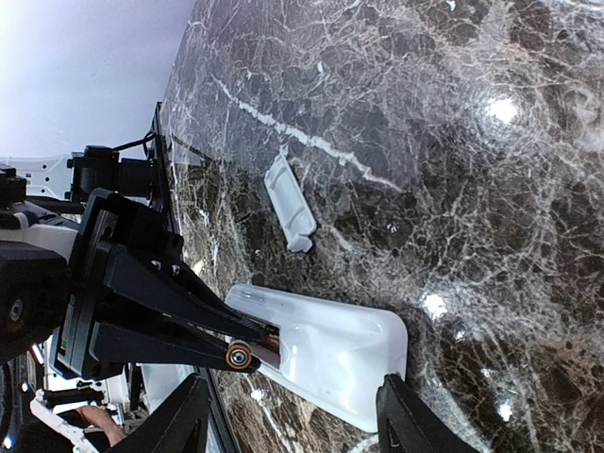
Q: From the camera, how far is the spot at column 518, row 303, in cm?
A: 7.8 cm
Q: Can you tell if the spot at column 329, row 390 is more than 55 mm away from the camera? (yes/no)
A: yes
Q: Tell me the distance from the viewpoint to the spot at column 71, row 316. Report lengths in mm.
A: 126 mm
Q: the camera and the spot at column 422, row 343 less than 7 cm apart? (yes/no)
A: no
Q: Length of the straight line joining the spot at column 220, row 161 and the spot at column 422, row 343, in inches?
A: 8.7 in
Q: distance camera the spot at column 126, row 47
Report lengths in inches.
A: 18.9 in
